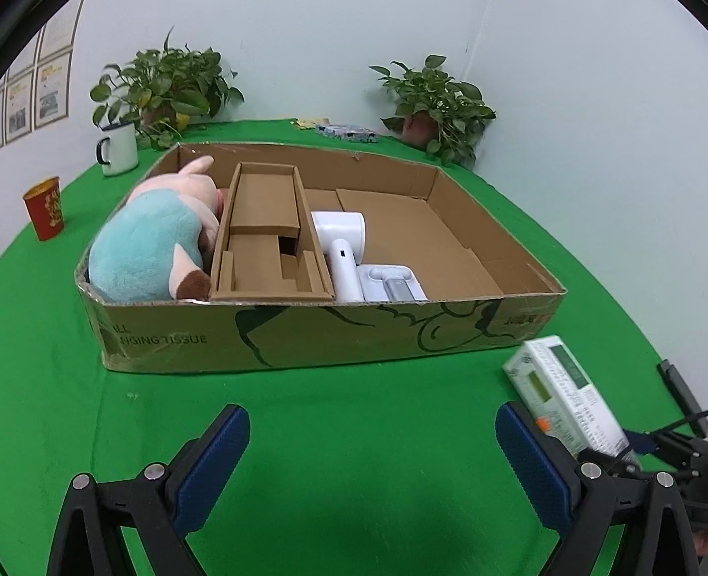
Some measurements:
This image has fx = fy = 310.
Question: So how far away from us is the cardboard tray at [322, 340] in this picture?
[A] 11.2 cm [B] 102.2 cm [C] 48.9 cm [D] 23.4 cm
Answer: D

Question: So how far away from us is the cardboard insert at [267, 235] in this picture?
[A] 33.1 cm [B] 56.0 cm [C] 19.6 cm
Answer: A

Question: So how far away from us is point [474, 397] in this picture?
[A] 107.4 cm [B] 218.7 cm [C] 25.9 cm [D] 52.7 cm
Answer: C

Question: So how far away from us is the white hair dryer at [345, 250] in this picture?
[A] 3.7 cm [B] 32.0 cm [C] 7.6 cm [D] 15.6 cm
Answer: B

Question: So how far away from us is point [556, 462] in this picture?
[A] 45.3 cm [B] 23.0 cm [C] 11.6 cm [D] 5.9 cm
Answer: D

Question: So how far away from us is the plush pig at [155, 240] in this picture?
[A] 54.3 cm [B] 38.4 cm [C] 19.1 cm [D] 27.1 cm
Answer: C

